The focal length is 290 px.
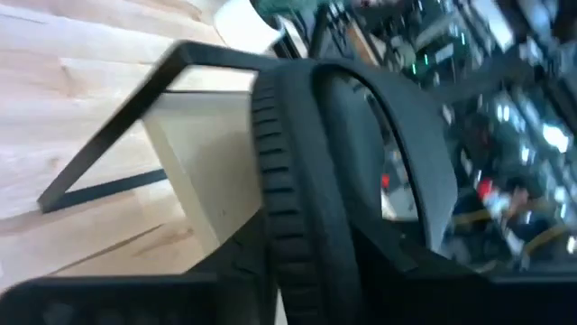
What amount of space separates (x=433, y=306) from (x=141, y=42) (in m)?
0.392

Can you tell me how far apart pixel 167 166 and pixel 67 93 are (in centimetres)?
19.3

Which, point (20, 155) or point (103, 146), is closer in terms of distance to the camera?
point (103, 146)

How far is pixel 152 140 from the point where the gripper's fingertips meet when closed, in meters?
0.080

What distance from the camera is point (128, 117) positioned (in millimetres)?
133

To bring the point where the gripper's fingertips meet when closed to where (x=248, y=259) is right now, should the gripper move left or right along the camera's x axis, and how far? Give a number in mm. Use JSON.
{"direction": "left", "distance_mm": 19}

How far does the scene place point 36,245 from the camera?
195mm

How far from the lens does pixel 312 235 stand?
0.070m

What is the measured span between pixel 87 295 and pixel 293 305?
4.6cm

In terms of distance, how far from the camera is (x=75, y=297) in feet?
0.113

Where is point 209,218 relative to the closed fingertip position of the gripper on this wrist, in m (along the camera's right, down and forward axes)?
(-0.044, 0.006, 0.020)

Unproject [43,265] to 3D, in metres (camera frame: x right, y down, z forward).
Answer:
(-0.160, 0.069, 0.194)

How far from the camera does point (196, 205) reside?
130mm

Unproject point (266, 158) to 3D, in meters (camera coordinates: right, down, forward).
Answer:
(-0.005, -0.001, 0.079)

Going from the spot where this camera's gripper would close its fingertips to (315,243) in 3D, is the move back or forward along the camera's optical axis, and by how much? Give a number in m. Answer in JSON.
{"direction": "back", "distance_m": 0.039}

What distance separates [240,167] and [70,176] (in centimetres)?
10.3

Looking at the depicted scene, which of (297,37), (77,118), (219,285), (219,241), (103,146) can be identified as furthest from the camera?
(297,37)

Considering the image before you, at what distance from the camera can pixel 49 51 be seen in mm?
257

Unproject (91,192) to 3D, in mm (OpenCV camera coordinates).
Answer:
(-156, 25, 236)

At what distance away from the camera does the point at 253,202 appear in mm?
156

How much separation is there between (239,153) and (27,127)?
0.588 feet

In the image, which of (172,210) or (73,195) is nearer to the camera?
(73,195)

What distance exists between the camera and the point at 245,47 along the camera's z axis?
490 millimetres

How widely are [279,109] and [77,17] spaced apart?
1.058ft

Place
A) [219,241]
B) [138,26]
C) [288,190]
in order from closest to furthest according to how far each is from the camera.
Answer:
[288,190], [219,241], [138,26]

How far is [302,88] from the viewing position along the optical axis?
8.8 cm

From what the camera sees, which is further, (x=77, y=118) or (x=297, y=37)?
(x=297, y=37)
